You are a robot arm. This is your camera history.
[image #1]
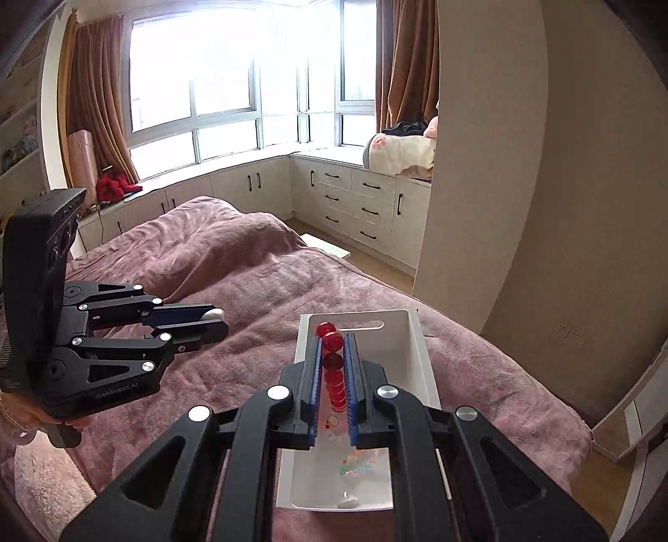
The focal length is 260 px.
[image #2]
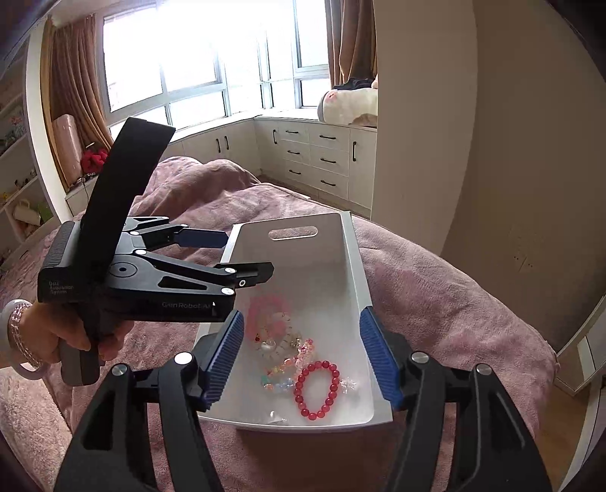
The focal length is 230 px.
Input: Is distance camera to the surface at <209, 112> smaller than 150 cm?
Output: No
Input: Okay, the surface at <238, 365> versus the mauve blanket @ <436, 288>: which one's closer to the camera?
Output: The surface at <238, 365>
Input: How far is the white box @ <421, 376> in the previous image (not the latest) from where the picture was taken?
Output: Approx. 30.1 cm
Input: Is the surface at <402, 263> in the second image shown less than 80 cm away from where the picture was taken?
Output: Yes
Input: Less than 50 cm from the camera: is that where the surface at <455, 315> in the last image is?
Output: Yes
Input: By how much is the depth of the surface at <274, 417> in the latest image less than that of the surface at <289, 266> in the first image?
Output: 43.1 cm
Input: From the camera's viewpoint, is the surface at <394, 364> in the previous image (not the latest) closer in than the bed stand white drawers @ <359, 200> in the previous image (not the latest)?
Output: Yes
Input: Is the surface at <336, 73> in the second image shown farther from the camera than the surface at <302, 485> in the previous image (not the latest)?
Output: Yes
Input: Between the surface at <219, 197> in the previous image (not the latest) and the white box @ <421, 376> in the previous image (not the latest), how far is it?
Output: Approx. 185.5 cm
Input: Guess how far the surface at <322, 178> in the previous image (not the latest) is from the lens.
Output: Approx. 178.1 cm
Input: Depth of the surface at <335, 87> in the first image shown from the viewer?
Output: Approx. 193.0 cm
